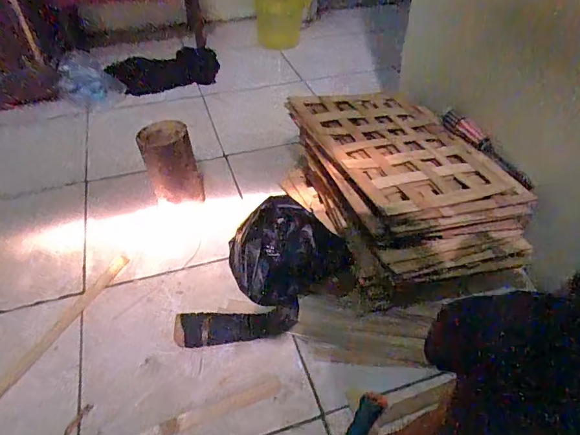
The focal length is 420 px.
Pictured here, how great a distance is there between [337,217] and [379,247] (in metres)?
0.128

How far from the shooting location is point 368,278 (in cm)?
60.5

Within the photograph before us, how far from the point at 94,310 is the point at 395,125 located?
0.581m

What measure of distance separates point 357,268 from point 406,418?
0.670 ft

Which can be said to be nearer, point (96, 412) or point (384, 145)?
point (96, 412)

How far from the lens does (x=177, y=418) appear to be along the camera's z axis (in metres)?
0.526

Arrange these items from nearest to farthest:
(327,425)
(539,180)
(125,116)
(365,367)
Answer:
1. (327,425)
2. (365,367)
3. (539,180)
4. (125,116)

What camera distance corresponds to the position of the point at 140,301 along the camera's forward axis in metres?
0.651

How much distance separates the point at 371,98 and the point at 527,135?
0.927 feet

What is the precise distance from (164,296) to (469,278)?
462 millimetres

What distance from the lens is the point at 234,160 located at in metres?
0.880

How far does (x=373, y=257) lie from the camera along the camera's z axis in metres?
0.595

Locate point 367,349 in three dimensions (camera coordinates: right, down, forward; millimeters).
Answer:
(110, 187, 588)

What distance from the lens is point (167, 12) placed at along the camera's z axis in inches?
40.76

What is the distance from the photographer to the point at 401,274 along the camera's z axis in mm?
594

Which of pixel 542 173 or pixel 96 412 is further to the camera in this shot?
pixel 542 173

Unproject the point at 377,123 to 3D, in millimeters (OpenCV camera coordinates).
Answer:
(154, -166, 733)

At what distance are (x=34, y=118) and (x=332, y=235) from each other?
77.3 centimetres

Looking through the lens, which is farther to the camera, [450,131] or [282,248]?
[450,131]

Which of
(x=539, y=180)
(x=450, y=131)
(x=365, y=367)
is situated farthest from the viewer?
(x=450, y=131)

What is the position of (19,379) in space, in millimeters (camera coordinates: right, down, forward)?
(-359, 214, 551)

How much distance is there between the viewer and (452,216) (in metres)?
0.568

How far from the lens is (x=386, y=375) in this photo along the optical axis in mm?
567
